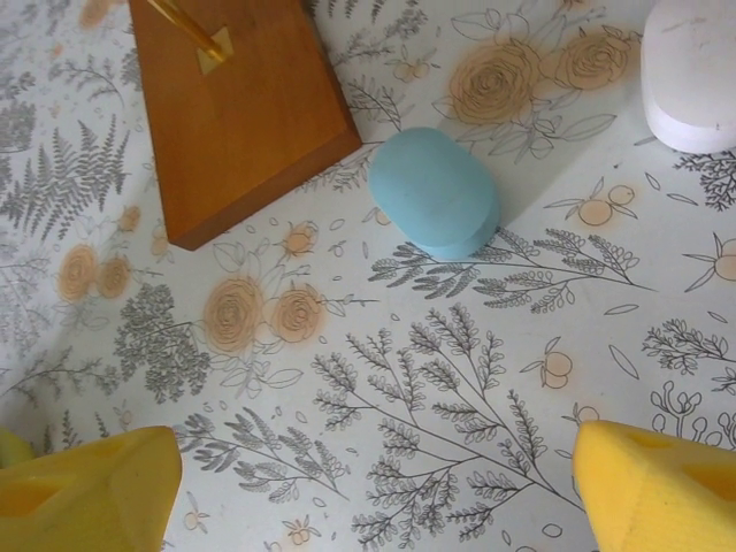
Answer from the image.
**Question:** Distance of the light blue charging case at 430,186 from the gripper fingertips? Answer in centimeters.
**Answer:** 11 cm

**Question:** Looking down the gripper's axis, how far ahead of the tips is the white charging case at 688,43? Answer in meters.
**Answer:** 0.10 m

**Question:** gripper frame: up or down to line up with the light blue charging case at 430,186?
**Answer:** up

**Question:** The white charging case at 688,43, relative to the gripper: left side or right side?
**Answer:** right

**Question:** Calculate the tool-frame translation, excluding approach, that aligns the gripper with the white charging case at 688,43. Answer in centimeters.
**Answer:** right by 11 cm, up by 8 cm

